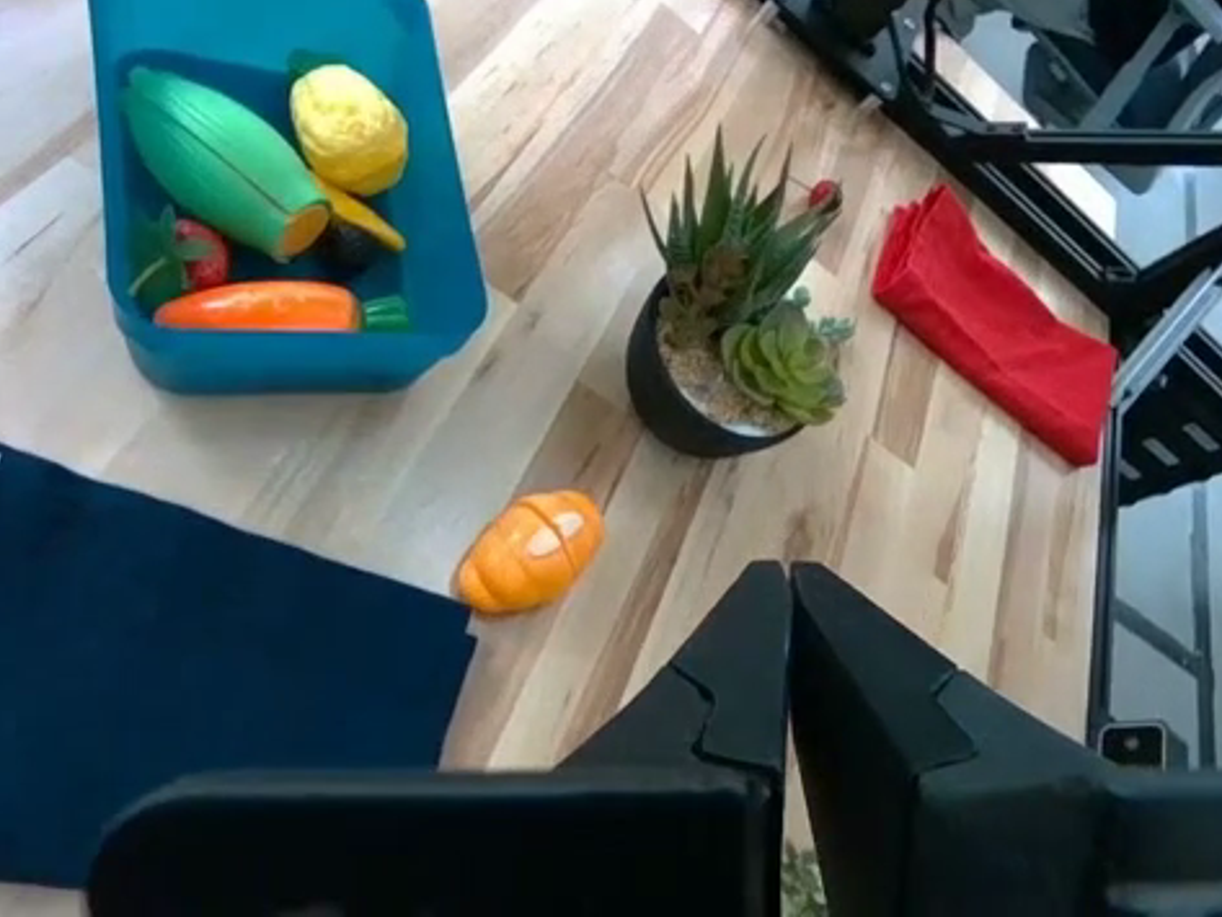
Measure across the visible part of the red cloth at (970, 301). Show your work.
True span ≈ 23.5 cm
Edges: (891, 224), (1101, 427)
Span in pixels = sqrt((1101 - 891)^2 + (427 - 224)^2) = 292 px
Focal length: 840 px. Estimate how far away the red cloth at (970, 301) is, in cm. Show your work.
Depth = focal length * true span / span in pixels = 840 * 23.5 / 292 = 67.6 cm
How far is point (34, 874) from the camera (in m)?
0.25
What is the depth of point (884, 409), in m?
0.56
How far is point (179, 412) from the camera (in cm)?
32.2
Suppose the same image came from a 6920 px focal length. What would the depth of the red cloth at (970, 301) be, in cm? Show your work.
Depth = focal length * true span / span in pixels = 6920 * 23.5 / 292 = 556.9 cm
